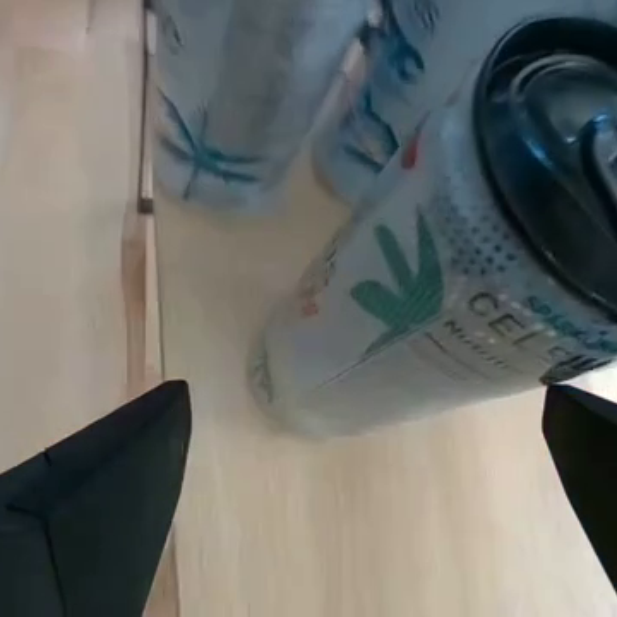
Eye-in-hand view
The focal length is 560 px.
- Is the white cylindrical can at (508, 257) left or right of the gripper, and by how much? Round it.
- Right by 0.02 m.
